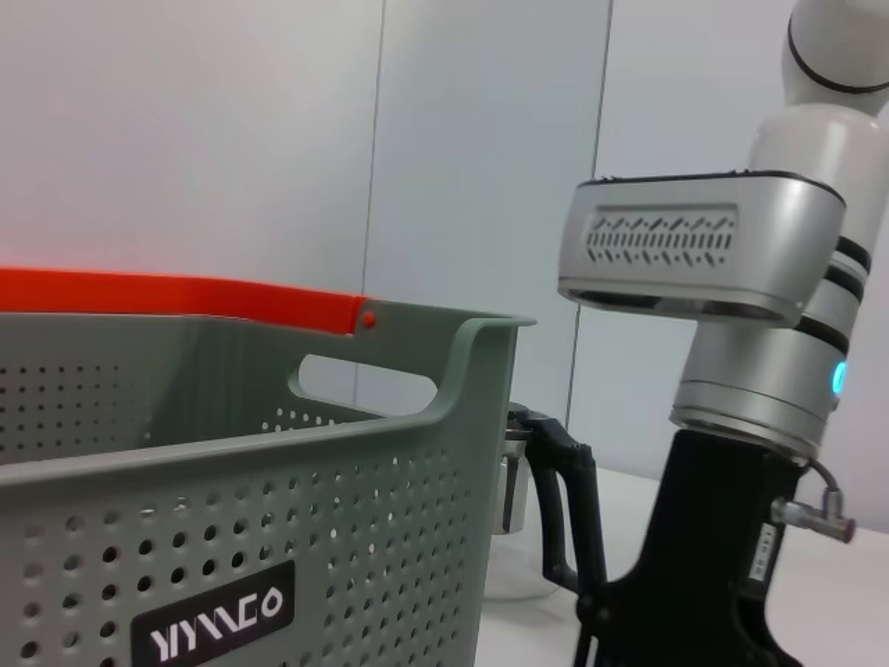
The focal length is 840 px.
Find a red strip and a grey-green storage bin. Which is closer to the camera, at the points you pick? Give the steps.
Red strip: pixel (29, 291), depth: about 44.9 cm
Grey-green storage bin: pixel (202, 513), depth: about 24.5 cm
Comparison: 24.5 < 44.9
Answer: grey-green storage bin
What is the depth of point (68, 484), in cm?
21.0
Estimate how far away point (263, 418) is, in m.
0.51
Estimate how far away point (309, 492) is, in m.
0.28
